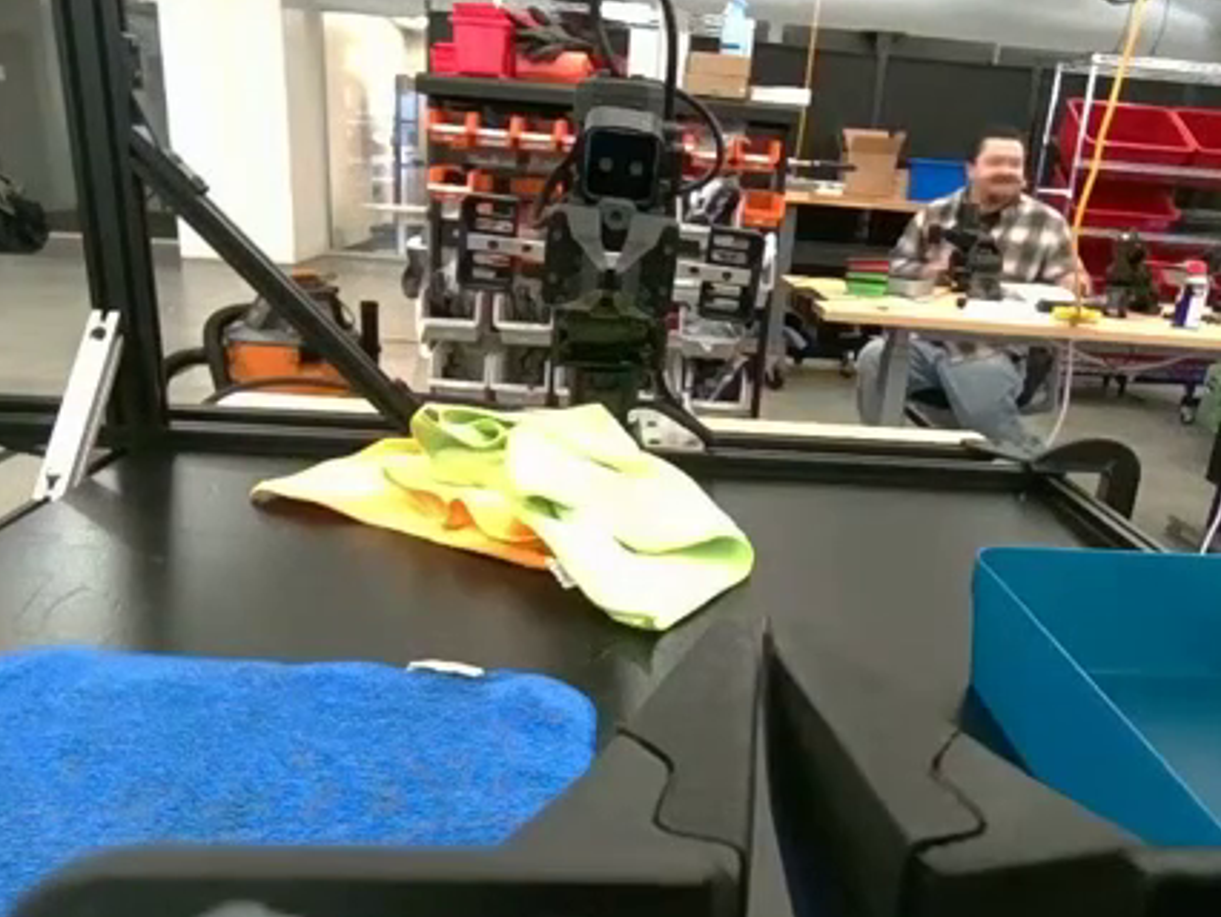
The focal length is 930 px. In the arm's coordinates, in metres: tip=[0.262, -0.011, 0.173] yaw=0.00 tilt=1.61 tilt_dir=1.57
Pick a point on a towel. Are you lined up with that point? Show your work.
Towel: at (75, 752)
Where the gripper would land if lowered vertically: below the picture
Error right in the picture ≈ -0.228 m
Error up in the picture ≈ 0.210 m
Picture right, in the arm's axes = (cos(yaw), sin(yaw)) = (cos(0.00), sin(0.00)) = (1.000, 0.000)
Picture up, in the arm's axes = (-sin(yaw), cos(yaw)) = (0.000, 1.000)
Move = error right * picture right + error up * picture up = -0.228 * (1.000, 0.000) + 0.210 * (0.000, 1.000) = (-0.228, 0.210) m
New position = tip + move = (0.262, -0.011) + (-0.228, 0.210) = (0.034, 0.199) m
Length of the move = sqrt((-0.228)^2 + 0.210^2) = 0.310 m
Lined up (within 0.02 m)? 0.310 >= 0.02, so no
